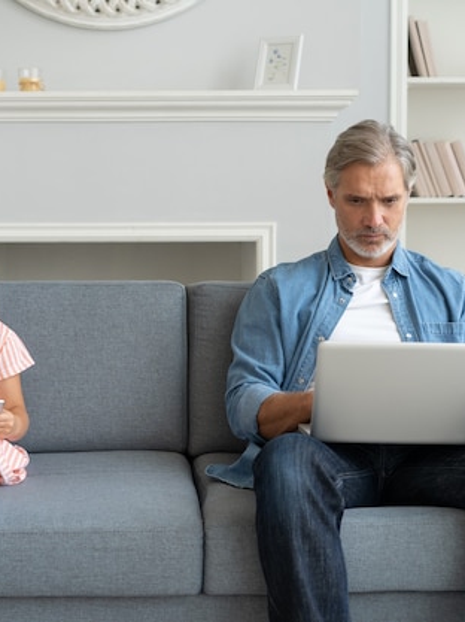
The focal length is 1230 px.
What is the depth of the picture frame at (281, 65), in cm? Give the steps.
Edges: (279, 37), (279, 89)
Real size ≈ 17.1 cm
Size in pixels = 89 − 37 = 52 px
Depth = focal length × real size / size in pixels = 1230 × 17.1 / 52 = 404.5 cm
